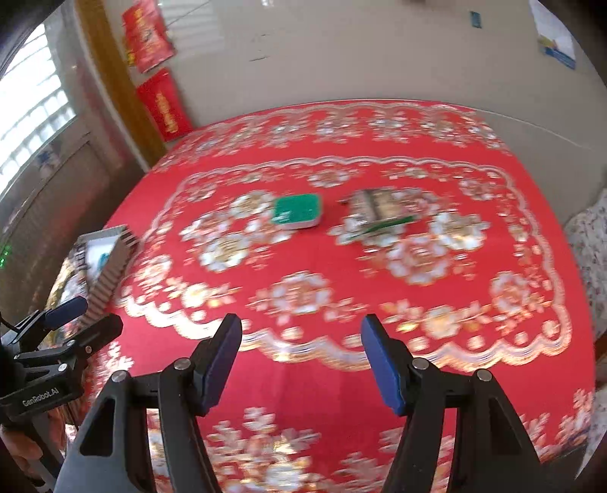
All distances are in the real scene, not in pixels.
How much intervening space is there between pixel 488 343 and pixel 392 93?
0.581 meters

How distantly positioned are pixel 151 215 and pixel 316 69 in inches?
19.86

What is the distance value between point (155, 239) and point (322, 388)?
0.309 meters

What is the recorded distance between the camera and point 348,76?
44.4cm

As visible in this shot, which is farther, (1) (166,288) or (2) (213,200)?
(2) (213,200)

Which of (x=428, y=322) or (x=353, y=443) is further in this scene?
(x=428, y=322)

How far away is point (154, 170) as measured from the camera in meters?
0.500

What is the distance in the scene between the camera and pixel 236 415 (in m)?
0.149

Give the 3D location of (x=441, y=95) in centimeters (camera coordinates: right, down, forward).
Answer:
(35.6, -40.7, 40.5)

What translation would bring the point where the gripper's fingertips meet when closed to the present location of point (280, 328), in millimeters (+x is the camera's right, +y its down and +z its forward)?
(-18, 24, 60)

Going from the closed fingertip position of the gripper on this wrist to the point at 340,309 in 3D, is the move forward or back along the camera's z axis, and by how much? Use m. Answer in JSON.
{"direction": "forward", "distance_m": 0.059}

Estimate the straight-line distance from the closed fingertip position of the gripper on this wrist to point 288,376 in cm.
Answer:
6.7

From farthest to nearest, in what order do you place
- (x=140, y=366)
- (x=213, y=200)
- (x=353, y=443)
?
(x=213, y=200) > (x=140, y=366) > (x=353, y=443)

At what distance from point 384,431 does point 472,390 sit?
10.1 cm

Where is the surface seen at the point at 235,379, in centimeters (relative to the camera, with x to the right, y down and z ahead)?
(-5.4, 10.2, 16.8)

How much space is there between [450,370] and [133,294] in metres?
0.356

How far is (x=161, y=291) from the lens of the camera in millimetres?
242

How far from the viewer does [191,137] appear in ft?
1.896

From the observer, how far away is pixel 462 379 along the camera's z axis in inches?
2.47

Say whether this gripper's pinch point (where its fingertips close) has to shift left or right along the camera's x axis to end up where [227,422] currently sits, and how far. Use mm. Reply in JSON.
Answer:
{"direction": "left", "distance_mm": 60}

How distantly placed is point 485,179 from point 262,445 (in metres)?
0.391

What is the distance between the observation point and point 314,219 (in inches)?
9.15

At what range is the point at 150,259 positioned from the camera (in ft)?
0.922

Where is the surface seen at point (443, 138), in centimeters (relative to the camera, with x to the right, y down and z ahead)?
(24.5, -20.1, 30.9)

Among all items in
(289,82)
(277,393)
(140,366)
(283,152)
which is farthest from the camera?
(289,82)

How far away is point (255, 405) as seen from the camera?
153 mm
